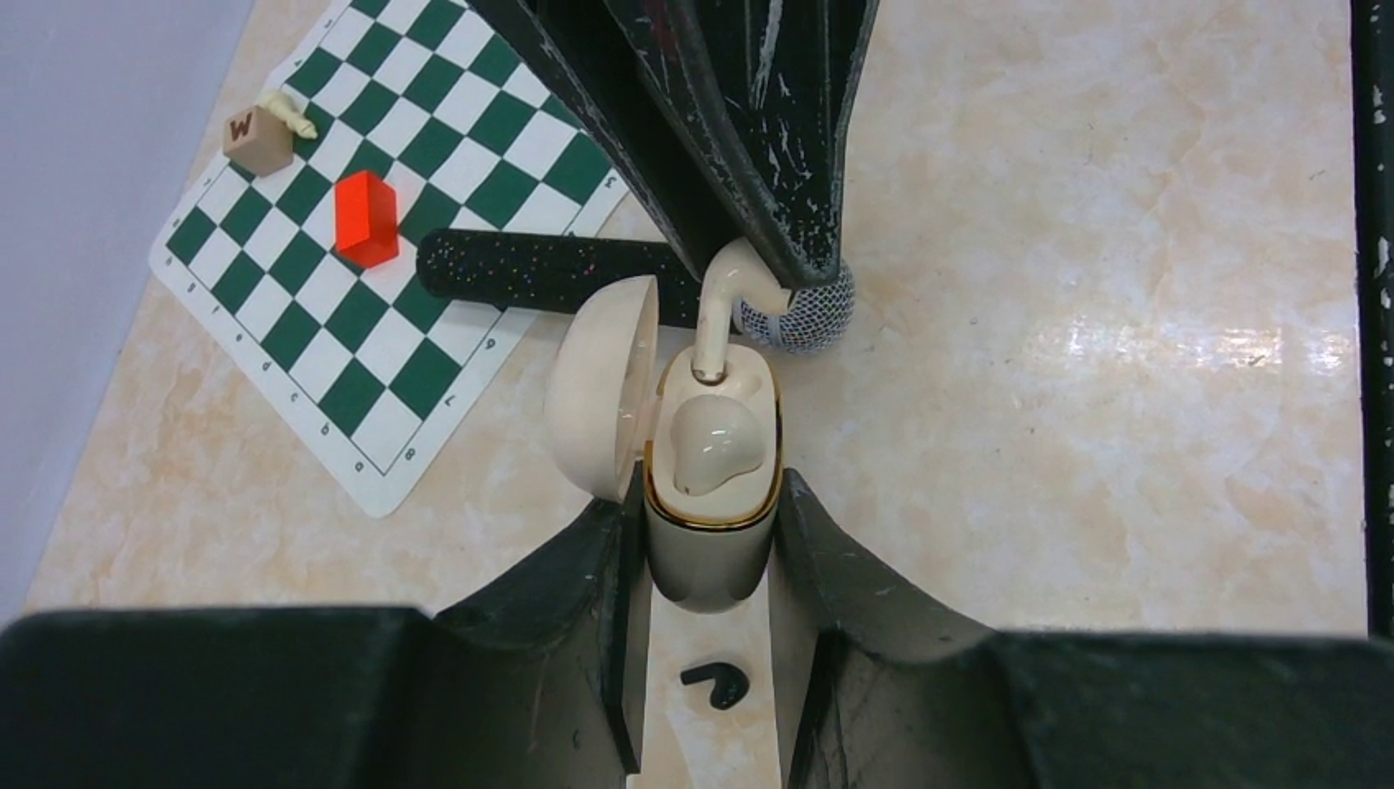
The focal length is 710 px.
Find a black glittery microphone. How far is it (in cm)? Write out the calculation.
Position in the image: (505, 270)
Edges: (554, 310), (562, 237)
Size in pixels = √((562 - 554)² + (310 - 237)²) = 73 px
True size ≈ 3.7 cm
Distance from the camera = focal length × true size / size in pixels = 710 × 3.7 / 73 = 36.0 cm
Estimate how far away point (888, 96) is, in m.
0.352
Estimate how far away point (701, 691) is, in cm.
30.3
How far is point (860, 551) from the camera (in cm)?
9.9
